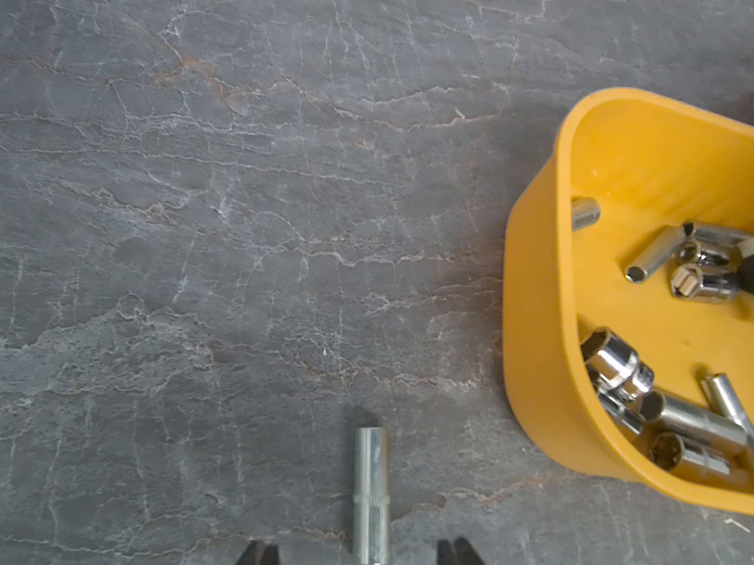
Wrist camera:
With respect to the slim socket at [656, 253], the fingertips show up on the left side of the frame.
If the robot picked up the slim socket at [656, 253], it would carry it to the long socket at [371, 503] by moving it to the left in the frame.
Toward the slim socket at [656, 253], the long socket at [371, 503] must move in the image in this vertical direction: up.
